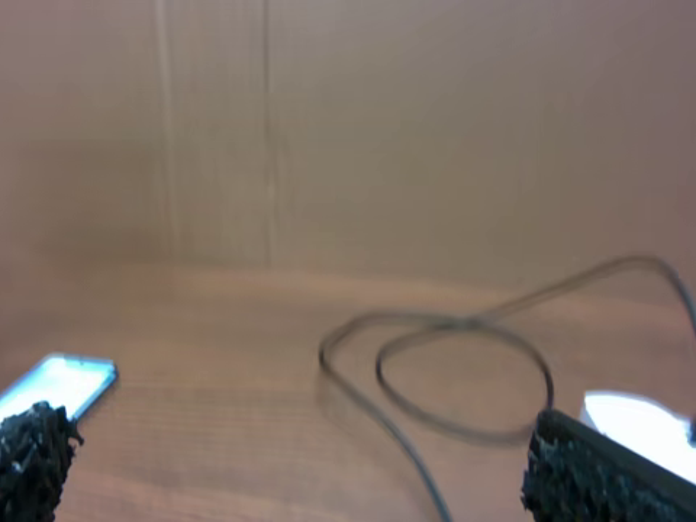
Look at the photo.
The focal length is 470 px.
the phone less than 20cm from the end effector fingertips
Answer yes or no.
no
